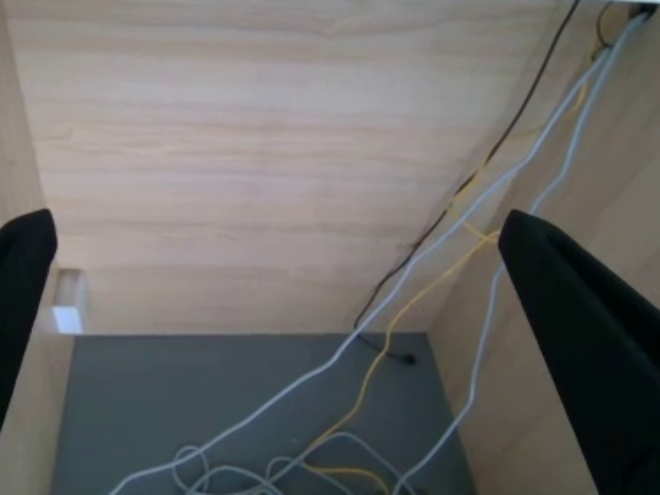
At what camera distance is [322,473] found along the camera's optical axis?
3.243 ft

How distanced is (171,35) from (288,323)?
2.030 feet

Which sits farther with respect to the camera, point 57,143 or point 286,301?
point 286,301

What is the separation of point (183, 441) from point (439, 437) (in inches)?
17.86

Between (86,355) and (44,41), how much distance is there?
603mm

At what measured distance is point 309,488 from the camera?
97.1 cm

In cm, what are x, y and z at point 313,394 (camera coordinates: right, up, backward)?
(-3.3, -26.9, -106.4)

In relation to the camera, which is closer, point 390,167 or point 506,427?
point 390,167

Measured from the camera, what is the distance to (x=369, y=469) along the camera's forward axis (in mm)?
1012

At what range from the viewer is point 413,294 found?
1104 millimetres

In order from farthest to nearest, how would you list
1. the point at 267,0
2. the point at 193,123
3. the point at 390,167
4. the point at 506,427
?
the point at 506,427
the point at 390,167
the point at 193,123
the point at 267,0

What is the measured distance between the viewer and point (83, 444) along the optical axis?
36.09 inches

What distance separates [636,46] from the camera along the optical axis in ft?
2.384

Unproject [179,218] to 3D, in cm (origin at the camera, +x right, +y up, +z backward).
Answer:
(-22.4, 4.1, -84.8)

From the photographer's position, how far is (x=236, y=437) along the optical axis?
3.231ft

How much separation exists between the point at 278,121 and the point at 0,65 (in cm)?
33.7

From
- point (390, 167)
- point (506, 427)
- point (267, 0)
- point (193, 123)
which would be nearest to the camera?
point (267, 0)

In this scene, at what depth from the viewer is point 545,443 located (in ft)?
2.903

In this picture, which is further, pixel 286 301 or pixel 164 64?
pixel 286 301

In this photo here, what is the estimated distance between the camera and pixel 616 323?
0.104m

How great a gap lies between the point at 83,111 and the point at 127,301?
0.391 m

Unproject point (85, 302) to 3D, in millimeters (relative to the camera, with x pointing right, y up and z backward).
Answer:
(-401, -93, -908)

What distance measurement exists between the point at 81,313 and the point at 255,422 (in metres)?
0.354
